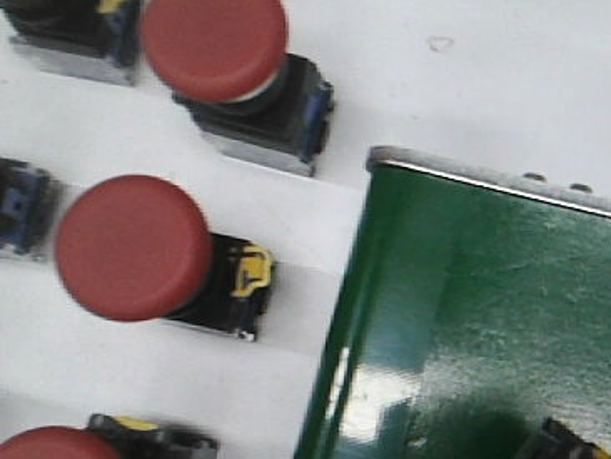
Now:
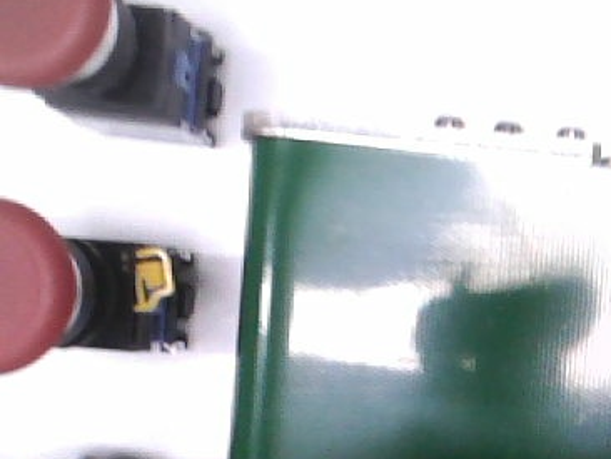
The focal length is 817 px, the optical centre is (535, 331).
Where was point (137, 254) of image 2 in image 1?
[244, 249]
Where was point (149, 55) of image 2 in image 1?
[289, 94]
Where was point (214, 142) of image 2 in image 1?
[312, 173]
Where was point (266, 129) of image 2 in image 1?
[390, 160]
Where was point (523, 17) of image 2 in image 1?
[586, 116]
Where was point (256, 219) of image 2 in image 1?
[367, 230]
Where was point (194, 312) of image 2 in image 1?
[267, 311]
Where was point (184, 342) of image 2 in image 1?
[254, 335]
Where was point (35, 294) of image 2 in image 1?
[179, 258]
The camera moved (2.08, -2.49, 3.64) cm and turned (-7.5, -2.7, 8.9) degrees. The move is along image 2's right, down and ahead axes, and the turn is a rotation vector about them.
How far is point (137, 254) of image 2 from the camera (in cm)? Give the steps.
Same point in image 1: (244, 249)
Lens distortion: small
Without the rotation = (244, 249) rotated by (7.5, 2.7, -8.9) degrees = (264, 185)
Disparity in x = 264 - 137 = 127 px
Pixels from centre = 264 - 535 = -271 px
Depth = (focal length · move right - pixels from centre · move ahead) / disparity = (817 · 2.08 - (-271) · 3.64) / 127 = (1699.36 - (-986.44)) / 127 = 2685.8 / 127 = 21.1 cm
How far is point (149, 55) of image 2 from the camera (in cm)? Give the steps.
Same point in image 1: (289, 94)
Lens distortion: small
Without the rotation = (289, 94) rotated by (7.5, 2.7, -8.9) degrees = (277, 18)
Disparity in x = 277 - 149 = 128 px
Pixels from centre = 277 - 535 = -258 px
Depth = (focal length · move right - pixels from centre · move ahead) / disparity = (817 · 2.08 - (-258) · 3.64) / 128 = (1699.36 - (-939.12)) / 128 = 2638.48 / 128 = 20.6 cm
